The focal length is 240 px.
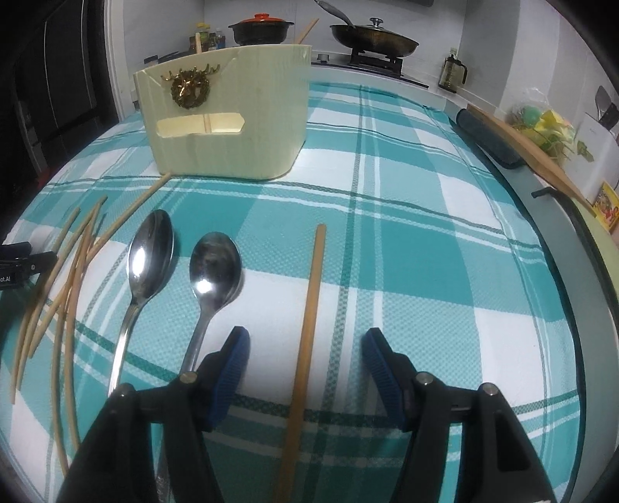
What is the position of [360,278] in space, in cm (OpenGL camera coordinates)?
(3.5, -0.7, -14.9)

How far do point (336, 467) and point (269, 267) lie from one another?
0.404 feet

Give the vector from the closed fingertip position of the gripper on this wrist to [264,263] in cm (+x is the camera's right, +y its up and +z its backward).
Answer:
(-2.8, 3.9, -2.2)

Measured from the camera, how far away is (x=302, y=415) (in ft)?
0.327

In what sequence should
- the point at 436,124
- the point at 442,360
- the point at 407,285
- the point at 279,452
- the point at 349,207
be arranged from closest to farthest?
the point at 279,452, the point at 442,360, the point at 407,285, the point at 349,207, the point at 436,124

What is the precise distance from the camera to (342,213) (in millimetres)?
184

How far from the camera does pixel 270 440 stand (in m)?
0.091

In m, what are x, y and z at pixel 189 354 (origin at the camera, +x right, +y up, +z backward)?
(-0.063, -0.047, -0.112)

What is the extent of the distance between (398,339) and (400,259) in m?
0.060

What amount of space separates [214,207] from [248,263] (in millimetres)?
68

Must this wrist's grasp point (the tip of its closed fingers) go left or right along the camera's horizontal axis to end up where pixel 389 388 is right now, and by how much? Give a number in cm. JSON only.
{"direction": "right", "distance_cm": 3.1}

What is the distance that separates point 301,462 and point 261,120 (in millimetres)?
224

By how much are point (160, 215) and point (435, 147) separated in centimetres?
37.1

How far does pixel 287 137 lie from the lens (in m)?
0.186

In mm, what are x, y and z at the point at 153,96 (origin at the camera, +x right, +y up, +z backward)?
(-136, 153, -138)

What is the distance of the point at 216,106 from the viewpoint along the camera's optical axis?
5.83 inches

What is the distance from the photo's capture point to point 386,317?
133mm

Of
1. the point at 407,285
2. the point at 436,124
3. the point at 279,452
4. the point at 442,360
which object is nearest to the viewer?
the point at 279,452

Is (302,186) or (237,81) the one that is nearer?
(237,81)

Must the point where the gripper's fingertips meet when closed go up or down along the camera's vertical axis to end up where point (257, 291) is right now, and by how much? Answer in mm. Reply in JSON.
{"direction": "up", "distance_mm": 22}

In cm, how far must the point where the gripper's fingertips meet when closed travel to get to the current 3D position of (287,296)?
2.4

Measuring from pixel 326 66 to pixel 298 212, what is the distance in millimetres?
636

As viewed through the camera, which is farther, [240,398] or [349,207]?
[349,207]

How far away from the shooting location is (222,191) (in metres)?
0.195

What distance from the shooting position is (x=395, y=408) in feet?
0.228

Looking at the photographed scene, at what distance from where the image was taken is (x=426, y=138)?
0.316 metres

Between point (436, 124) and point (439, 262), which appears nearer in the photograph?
point (439, 262)
